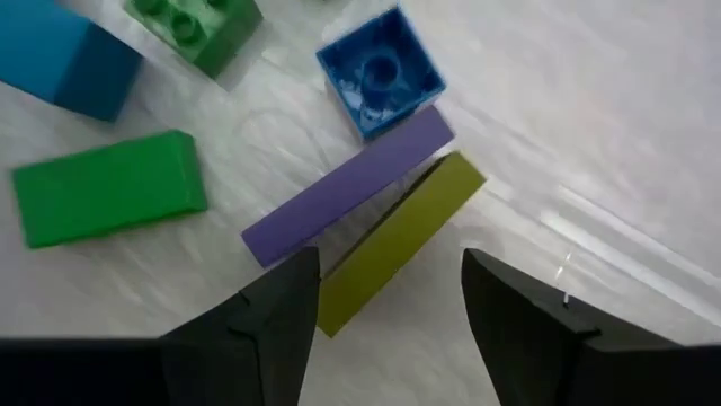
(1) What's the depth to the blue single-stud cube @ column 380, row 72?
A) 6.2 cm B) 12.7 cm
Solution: B)
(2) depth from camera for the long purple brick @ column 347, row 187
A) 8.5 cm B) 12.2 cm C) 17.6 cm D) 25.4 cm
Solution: B)
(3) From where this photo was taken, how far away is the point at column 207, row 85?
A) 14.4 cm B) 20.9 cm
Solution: A)
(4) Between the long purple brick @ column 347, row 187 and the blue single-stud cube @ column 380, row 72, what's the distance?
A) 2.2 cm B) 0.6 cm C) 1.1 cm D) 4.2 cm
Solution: D)
